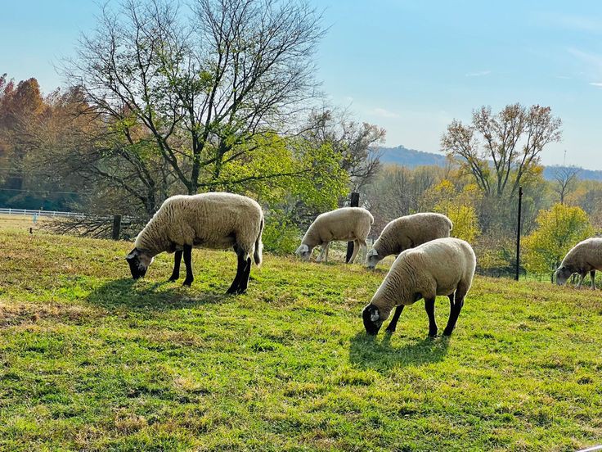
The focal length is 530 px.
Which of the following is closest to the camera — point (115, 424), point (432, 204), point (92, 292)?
point (115, 424)

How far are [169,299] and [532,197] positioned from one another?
6180 cm

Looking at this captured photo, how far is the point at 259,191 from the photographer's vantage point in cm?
2573

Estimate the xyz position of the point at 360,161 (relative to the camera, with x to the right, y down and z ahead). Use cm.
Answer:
(482, -522, 4312)

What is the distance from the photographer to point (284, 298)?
1102 centimetres

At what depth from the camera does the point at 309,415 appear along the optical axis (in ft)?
18.5

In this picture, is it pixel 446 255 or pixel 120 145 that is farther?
pixel 120 145

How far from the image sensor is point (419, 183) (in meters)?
67.7

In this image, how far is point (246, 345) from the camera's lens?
773 cm

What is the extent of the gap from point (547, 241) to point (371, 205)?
20909 millimetres

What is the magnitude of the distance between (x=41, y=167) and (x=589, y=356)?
87.4 ft

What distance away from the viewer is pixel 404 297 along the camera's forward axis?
9086 millimetres

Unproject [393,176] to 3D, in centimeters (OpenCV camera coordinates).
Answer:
(1333, -717, 7688)

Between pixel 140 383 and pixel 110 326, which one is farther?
pixel 110 326

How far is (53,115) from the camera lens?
1763 inches

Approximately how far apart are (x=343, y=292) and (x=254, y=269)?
2488 millimetres

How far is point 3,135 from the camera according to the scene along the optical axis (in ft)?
192

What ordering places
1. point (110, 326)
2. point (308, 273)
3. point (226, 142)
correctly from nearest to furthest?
point (110, 326) → point (308, 273) → point (226, 142)

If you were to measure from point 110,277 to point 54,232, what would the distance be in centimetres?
1711

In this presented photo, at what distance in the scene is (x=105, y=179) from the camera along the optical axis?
2662cm

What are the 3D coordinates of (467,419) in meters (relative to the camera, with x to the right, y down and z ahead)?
(1.82, 2.12, 5.81)

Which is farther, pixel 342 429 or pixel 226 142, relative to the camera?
pixel 226 142

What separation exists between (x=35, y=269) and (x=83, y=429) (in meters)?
6.88
